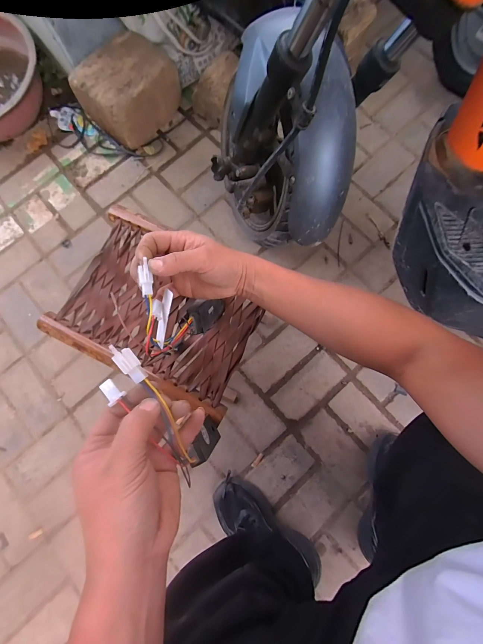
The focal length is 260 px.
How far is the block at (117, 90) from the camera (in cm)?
75.5
